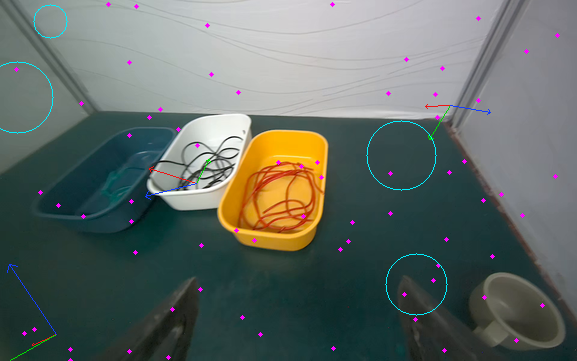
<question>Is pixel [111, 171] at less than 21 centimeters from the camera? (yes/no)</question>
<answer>No.</answer>
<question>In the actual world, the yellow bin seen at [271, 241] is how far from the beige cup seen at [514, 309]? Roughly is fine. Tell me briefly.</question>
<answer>They're about 31 centimeters apart.</answer>
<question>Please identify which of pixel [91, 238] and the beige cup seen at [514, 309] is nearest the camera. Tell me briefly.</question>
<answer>Should be the beige cup seen at [514, 309].</answer>
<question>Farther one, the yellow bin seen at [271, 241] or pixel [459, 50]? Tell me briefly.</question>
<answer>It would be pixel [459, 50].</answer>
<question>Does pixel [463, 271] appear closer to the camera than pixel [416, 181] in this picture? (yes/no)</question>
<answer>Yes.</answer>
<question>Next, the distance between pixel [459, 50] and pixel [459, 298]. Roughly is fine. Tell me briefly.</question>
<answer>About 51 centimeters apart.</answer>
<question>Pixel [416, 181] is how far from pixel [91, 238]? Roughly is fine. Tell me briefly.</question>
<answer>It's about 62 centimeters.</answer>
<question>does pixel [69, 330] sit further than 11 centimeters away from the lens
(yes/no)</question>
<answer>Yes.</answer>
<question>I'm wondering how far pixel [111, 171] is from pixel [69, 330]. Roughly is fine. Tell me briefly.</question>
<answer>It's about 30 centimeters.</answer>
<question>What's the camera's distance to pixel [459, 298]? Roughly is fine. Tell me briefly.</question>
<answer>It's 27 centimeters away.</answer>
